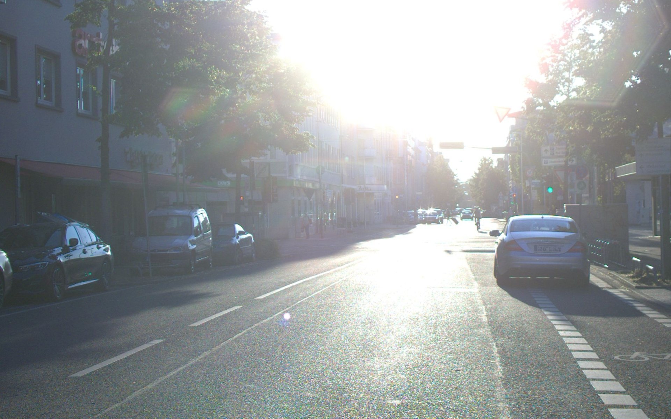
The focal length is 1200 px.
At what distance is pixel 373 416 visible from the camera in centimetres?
946

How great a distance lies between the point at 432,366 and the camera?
12.4 metres

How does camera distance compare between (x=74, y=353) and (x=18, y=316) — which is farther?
(x=18, y=316)

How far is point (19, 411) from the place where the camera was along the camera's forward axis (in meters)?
9.87

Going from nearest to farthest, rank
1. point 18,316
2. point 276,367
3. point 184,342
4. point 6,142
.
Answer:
1. point 276,367
2. point 184,342
3. point 18,316
4. point 6,142

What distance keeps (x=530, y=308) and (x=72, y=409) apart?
1196 centimetres

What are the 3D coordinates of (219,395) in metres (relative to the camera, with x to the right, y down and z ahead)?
(-1.00, 1.66, 10.51)

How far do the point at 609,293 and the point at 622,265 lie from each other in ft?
28.1

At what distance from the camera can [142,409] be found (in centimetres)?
1006

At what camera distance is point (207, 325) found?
1726 centimetres

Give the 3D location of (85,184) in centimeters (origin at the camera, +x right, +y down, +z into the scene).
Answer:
(-661, -56, 3195)

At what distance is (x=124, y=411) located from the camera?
31.8 feet

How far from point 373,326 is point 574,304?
6.26 meters

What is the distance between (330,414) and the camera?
30.9ft

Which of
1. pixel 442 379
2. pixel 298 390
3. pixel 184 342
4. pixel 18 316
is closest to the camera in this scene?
pixel 298 390

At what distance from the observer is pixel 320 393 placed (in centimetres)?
1059

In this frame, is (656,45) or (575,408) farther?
(656,45)

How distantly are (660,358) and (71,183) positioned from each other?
68.0 feet

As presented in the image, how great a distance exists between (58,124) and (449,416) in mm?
26255

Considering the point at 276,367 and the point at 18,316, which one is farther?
the point at 18,316

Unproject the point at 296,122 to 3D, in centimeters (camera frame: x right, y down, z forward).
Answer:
(-128, -289, 4191)

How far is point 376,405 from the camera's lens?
9.82 metres

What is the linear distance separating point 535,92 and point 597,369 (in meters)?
36.2
